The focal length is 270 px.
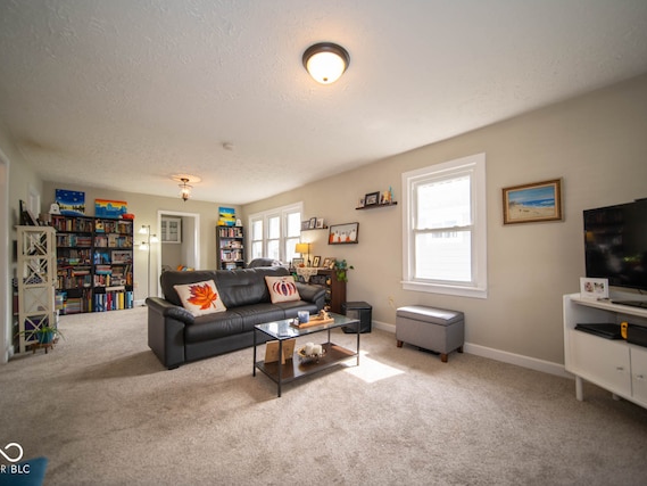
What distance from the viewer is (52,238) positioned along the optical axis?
3.62 meters

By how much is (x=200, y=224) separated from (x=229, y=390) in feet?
18.8

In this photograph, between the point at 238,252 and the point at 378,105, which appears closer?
the point at 378,105

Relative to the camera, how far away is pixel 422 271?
3.58 meters

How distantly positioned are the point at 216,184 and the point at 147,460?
4763 millimetres

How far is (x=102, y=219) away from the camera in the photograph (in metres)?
5.54

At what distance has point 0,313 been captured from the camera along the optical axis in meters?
2.80

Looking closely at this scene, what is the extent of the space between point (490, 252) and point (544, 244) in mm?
464

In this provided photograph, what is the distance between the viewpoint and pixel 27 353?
10.1 feet

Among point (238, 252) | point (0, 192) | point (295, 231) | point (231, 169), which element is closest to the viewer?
point (0, 192)

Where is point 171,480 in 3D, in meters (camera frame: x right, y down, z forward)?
(-0.77, 1.19, 1.35)

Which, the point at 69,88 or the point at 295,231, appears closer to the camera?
the point at 69,88

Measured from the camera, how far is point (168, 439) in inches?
65.0

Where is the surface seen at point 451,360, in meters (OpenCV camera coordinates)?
(1.36, 1.24, 2.85)

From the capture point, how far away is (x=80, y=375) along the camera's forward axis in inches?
99.2

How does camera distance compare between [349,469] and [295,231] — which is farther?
[295,231]

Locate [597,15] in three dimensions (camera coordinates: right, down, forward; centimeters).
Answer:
(159, -132, 157)

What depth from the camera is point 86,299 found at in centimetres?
532

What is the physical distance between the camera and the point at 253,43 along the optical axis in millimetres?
1760

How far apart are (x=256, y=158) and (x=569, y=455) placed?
164 inches

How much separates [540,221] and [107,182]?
22.5 ft

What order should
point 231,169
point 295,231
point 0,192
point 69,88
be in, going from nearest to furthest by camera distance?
point 69,88, point 0,192, point 231,169, point 295,231

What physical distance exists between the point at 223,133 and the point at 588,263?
3.71m
